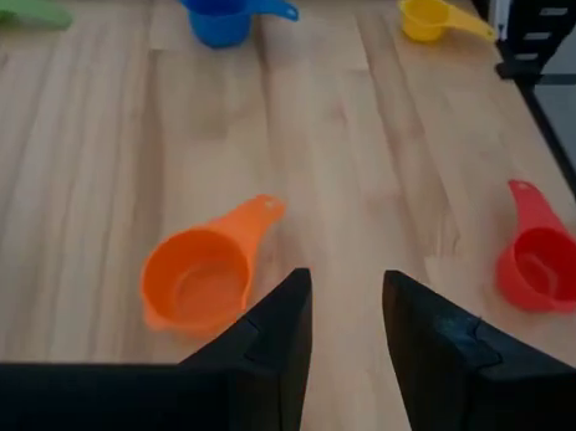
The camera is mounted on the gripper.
Prompt: From the viewpoint of someone looking out from the camera, is the orange cup at (198,273) on their left or right?
Response: Left

Prompt: If this photo were flipped top-to-bottom, which side of the red measuring cup at (546,270) would the orange cup at (198,273) be on: right or left?
Response: Left

